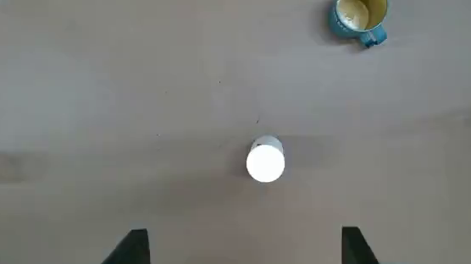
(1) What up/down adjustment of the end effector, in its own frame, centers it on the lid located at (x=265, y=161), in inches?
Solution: down: 2.1 in
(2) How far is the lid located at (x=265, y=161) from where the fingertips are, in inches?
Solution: 13.3 in
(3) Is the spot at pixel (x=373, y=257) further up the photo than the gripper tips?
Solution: no
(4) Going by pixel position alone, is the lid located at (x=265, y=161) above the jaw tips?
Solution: yes
